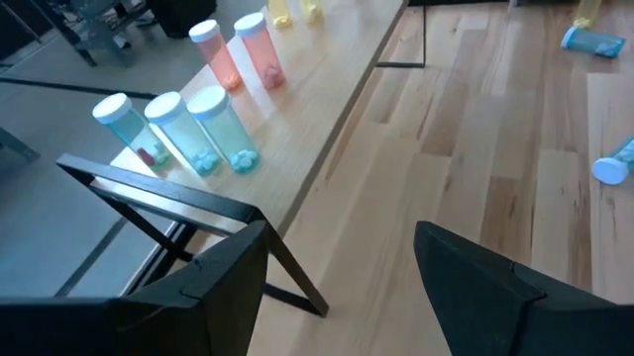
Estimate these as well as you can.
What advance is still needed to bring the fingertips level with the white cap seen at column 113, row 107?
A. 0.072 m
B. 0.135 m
B
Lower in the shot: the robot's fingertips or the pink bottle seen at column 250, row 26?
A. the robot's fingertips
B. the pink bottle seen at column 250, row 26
A
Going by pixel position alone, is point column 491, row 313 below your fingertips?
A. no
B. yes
B
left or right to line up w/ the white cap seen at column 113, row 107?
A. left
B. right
A
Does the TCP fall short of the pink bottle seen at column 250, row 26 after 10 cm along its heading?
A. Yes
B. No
A
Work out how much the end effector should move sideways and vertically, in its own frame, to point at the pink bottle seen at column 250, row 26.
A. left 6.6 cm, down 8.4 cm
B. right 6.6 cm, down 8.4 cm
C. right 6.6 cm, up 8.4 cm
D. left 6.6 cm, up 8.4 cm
D
